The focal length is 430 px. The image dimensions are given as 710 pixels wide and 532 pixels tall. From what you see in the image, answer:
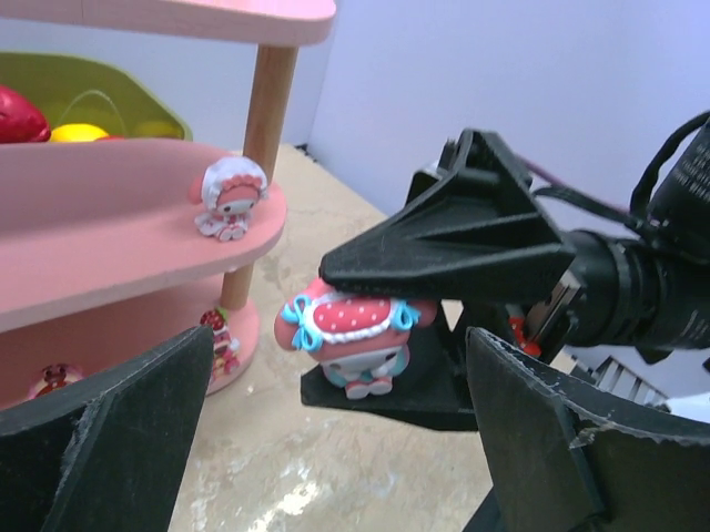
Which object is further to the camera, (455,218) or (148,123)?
(148,123)

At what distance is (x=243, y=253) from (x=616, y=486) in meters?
0.292

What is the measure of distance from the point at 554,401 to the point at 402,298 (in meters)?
0.065

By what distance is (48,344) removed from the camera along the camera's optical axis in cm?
39.7

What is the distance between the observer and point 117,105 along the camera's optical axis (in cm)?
58.2

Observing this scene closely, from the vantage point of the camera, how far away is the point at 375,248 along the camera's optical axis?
0.147 metres

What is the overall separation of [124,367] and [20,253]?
0.214 meters

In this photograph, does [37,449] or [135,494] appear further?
[135,494]

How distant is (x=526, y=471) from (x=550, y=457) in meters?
0.015

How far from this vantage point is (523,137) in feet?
2.196

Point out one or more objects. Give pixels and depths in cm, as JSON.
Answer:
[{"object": "wooden post", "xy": [264, 123], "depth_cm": 35.7}, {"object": "strawberry-hat figurine", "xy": [350, 334], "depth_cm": 14.3}]

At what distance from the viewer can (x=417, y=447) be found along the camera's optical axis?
46.3 centimetres

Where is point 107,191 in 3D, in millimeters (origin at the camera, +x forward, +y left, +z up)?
(327, 195, 60)

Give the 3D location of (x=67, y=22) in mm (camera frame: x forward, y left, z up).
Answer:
(168, 116, 97)

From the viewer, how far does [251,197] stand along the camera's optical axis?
0.309 metres

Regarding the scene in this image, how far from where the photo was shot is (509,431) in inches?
4.20

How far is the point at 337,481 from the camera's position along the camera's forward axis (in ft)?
1.342
